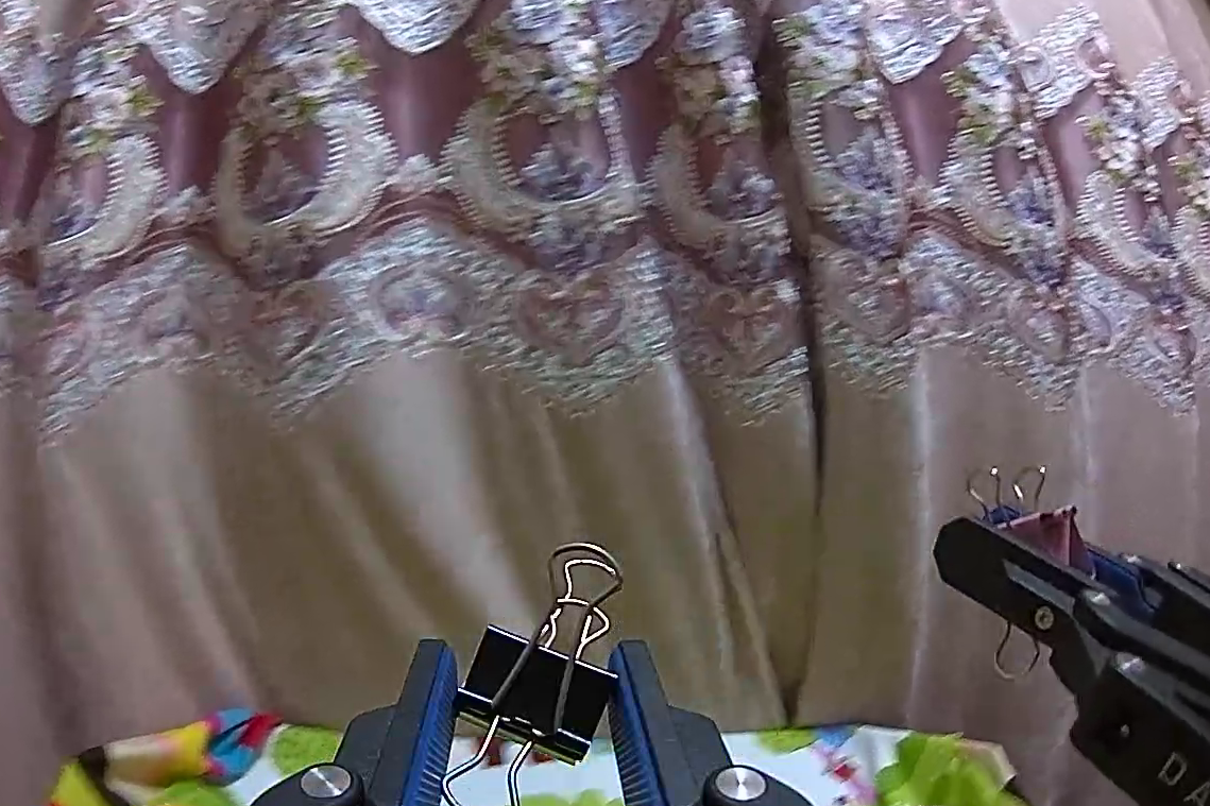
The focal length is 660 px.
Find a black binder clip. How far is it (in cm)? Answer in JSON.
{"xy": [535, 692], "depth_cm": 11.6}
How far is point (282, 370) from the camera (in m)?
0.621
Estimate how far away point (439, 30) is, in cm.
62.4
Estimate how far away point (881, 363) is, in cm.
60.1
